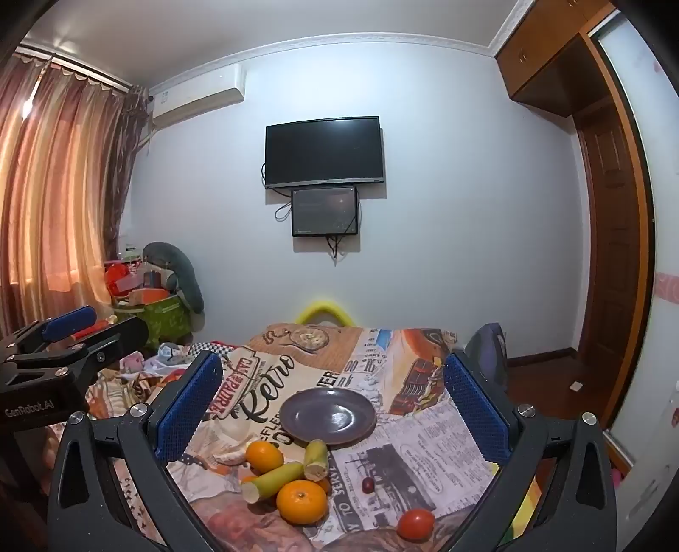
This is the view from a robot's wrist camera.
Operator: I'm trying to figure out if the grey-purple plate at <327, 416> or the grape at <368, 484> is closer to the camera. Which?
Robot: grape
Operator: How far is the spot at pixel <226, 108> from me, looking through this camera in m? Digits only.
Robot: 1.53
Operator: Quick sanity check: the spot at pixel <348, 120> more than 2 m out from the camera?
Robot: No.
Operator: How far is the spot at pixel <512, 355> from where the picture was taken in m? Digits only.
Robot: 1.57
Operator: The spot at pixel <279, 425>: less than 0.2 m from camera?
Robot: No.
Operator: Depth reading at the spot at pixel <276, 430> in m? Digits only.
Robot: 0.45
